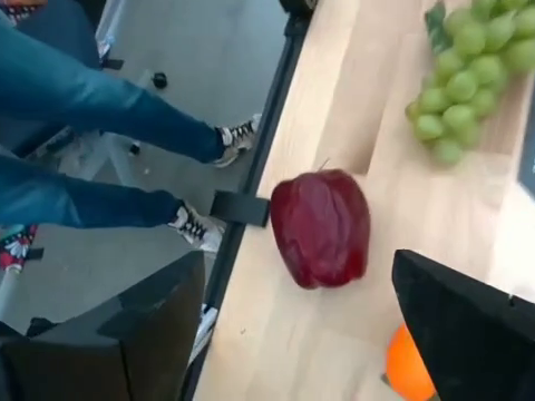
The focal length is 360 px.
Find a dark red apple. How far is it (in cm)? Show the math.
Pixel: (321, 227)
Endpoints: (312, 171), (331, 287)
Size in the image = √((331 − 312)² + (287 − 171)²) = 118 px
Actual size ≈ 7.8 cm
Depth = focal length × actual size ÷ size in the image = 360 × 7.8 ÷ 118 = 23.8 cm
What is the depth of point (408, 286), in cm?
9.6
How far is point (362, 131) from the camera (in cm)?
29.9
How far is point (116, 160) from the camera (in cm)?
142.1
